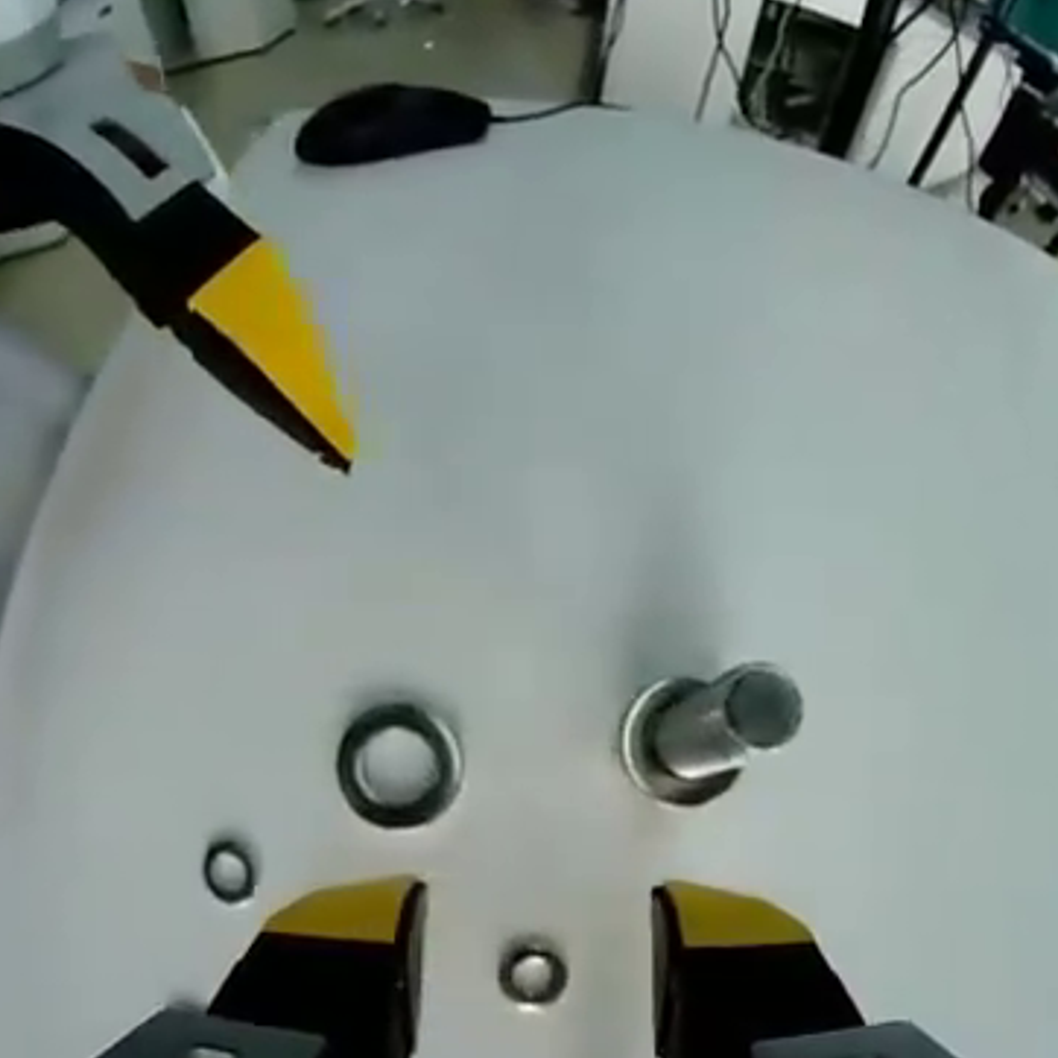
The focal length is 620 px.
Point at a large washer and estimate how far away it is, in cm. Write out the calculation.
Location: (398, 761)
Edge pixels: (398, 702), (398, 828)
Span in pixels = 828 − 702 = 126 px
Real span ≈ 3.5 cm
Depth = focal length × real span / span in pixels = 620 × 3.5 / 126 = 17.2 cm
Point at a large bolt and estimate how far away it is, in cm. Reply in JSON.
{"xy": [708, 720], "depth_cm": 12.0}
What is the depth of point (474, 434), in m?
0.203
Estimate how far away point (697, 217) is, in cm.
25.0
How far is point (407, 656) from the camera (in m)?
0.178
